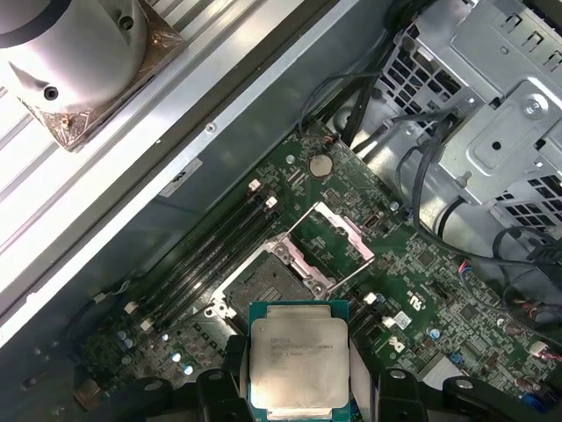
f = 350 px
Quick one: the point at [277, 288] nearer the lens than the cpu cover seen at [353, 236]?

No

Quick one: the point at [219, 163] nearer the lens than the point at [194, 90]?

Yes

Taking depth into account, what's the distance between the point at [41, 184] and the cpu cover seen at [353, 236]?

30.3 centimeters

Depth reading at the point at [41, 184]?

33.9 centimeters

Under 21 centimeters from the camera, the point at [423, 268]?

No

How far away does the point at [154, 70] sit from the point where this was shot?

33.8 centimeters

